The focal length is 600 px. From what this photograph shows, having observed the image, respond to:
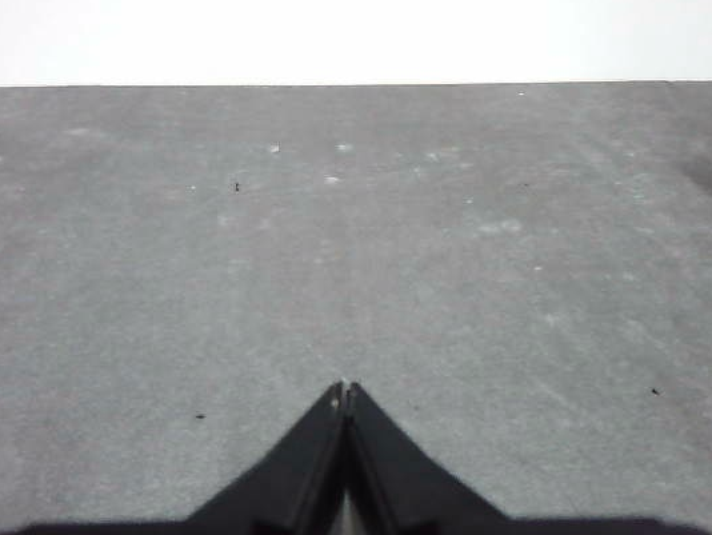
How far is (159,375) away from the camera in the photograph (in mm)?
298

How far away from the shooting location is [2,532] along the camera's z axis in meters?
0.225

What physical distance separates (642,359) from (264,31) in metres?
0.526

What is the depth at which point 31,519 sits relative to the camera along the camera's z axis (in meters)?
0.230

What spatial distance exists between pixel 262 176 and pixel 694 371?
33.4 cm

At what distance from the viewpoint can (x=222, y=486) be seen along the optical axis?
0.245 metres

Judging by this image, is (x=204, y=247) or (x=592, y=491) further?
(x=204, y=247)

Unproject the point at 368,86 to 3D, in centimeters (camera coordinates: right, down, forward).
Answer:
(1.4, -20.8, 70.1)

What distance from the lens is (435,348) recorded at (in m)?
0.319

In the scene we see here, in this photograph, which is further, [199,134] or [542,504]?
[199,134]

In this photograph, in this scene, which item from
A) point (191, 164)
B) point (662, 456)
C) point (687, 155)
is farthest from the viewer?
point (687, 155)

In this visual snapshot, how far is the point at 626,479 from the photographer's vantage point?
25.2 centimetres

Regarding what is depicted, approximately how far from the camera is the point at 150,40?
66.1 cm

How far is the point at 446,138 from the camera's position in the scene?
0.573 m

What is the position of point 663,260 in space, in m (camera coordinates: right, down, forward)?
(0.197, -0.004, 0.394)

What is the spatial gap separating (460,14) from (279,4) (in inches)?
7.74

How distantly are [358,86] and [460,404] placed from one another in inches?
19.65

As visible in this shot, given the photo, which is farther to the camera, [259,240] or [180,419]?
[259,240]

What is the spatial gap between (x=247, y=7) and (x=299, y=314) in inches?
17.38

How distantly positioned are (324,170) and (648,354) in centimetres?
28.8

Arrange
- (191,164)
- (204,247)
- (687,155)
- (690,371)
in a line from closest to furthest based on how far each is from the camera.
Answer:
(690,371) → (204,247) → (191,164) → (687,155)

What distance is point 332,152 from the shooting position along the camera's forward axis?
1.763ft

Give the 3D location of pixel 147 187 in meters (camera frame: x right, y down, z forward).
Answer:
(-0.163, -0.063, 0.473)
